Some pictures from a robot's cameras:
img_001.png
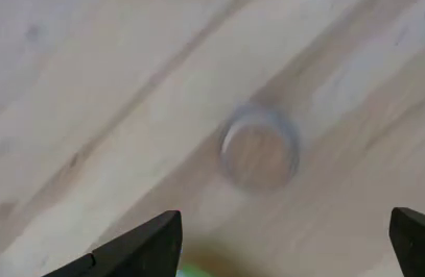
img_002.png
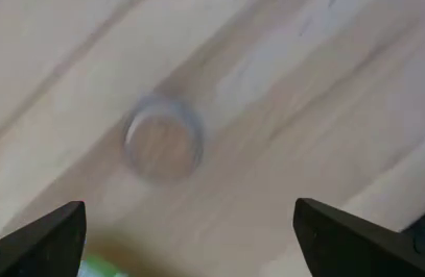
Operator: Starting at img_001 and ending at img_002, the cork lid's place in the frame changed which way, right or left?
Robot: left
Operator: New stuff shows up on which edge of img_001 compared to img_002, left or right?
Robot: left
